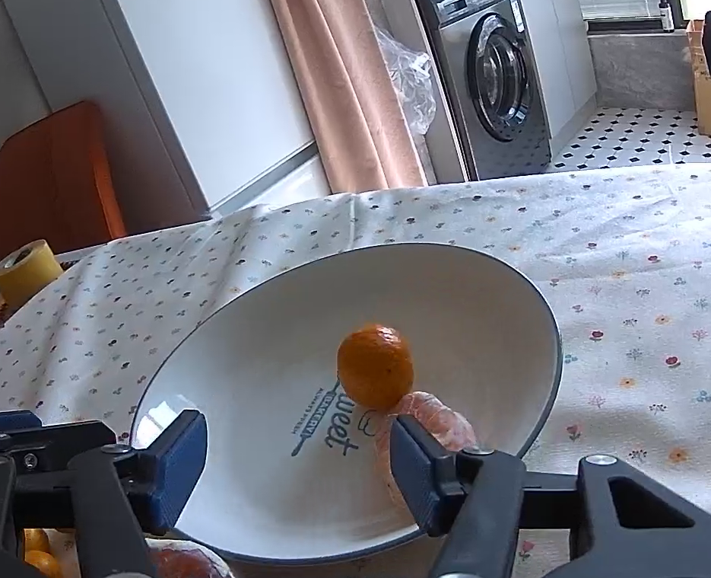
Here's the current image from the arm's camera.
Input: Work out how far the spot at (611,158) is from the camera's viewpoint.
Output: About 201.9 centimetres.
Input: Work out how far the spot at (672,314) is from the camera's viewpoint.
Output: About 26.2 centimetres.
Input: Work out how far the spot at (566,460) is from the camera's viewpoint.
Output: About 21.8 centimetres.
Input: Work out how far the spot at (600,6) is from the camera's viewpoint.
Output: About 228.6 centimetres.
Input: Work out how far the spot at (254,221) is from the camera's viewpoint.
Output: About 50.3 centimetres.
